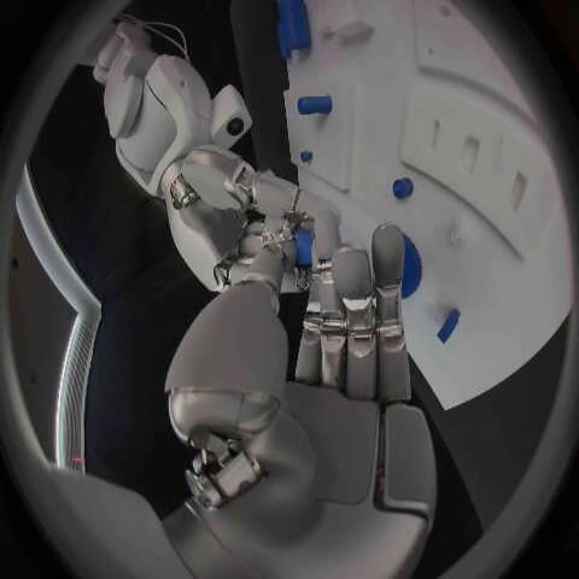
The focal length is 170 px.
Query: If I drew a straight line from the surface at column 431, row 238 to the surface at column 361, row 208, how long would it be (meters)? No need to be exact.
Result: 0.09 m
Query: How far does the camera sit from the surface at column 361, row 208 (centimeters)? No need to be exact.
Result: 18 cm
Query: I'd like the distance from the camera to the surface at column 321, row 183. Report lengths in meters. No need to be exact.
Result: 0.24 m
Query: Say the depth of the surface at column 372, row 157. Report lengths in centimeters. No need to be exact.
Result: 14 cm
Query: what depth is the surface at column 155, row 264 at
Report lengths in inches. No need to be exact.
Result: 46 in
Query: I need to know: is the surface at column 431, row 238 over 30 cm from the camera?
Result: no
